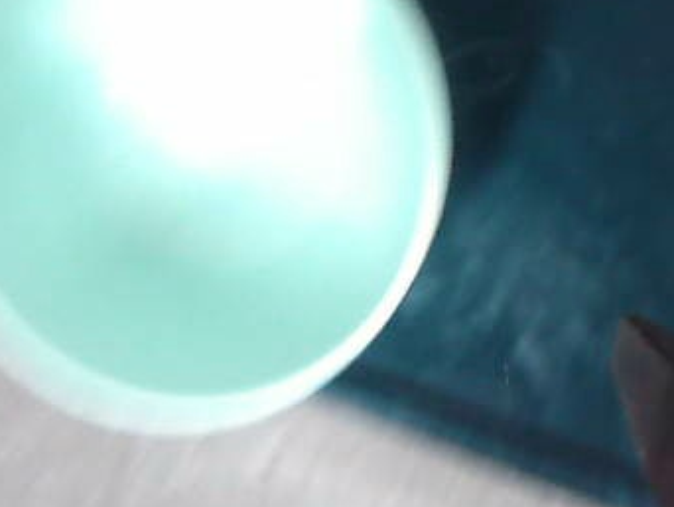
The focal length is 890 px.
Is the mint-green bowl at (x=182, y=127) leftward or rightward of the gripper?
left
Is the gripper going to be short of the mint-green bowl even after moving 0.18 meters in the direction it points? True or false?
False
